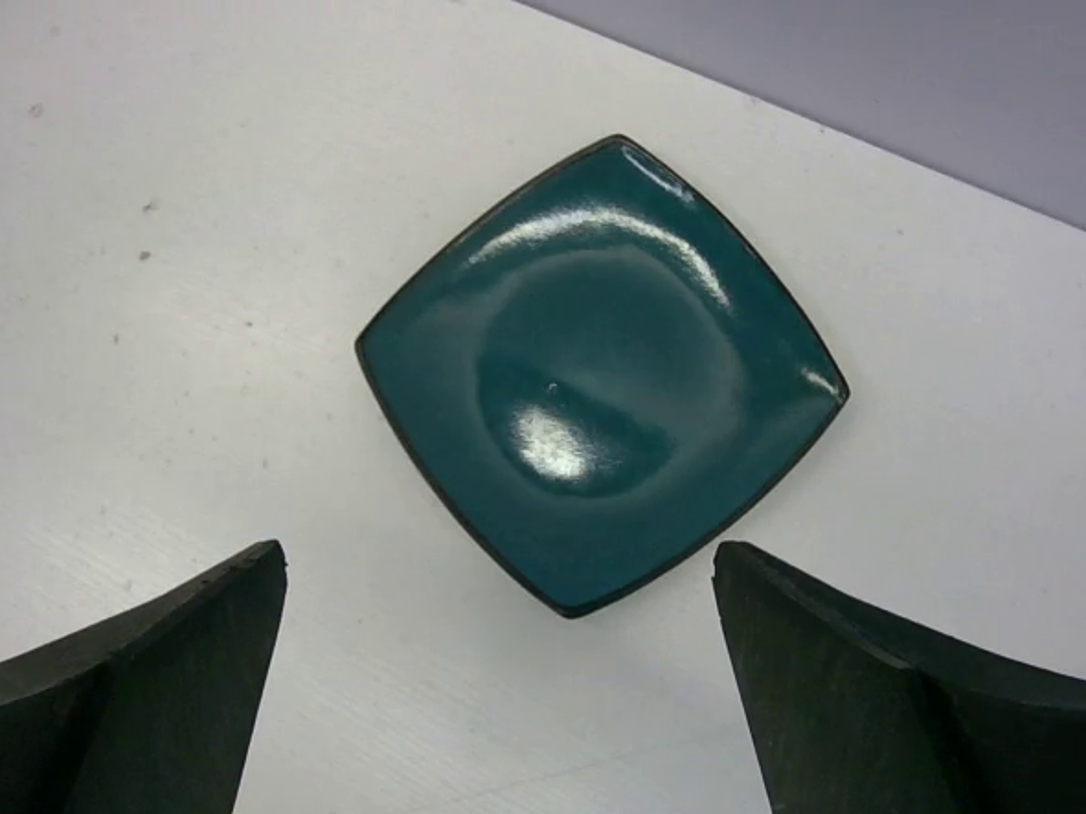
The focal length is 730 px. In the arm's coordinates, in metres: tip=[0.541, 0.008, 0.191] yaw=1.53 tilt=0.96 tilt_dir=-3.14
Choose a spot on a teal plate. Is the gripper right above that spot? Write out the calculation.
Teal plate: at (599, 368)
Going straight down, the gripper lands at: (528, 542)
Gap right in the image ~ 0.035 m
Gap up in the image ~ 0.080 m
Image right, in the arm's axes = (cos(yaw), sin(yaw)) = (cos(1.53), sin(1.53)) = (0.041, 0.999)
Image up, in the arm's axes = (-sin(yaw), cos(yaw)) = (-0.999, 0.041)
Move = gap right * image right + gap up * image up = 0.035 * (0.041, 0.999) + 0.080 * (-0.999, 0.041) = (-0.078, 0.038) m
Target = tip + move = (0.541, 0.008) + (-0.078, 0.038) = (0.463, 0.046) m
Length of the move = sqrt((-0.078)**2 + 0.038**2) = 0.087 m
Lined up (within 0.02 m)? 0.087 >= 0.02, so no
